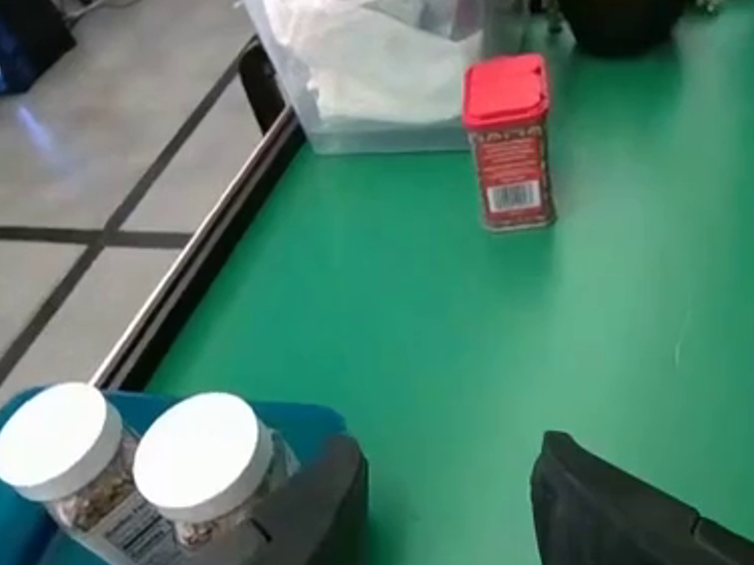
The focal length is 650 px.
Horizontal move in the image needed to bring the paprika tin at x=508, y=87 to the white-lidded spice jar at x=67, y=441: left.
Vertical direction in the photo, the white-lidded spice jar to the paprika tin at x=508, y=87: up.
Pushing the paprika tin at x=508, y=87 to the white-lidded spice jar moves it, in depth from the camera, closer
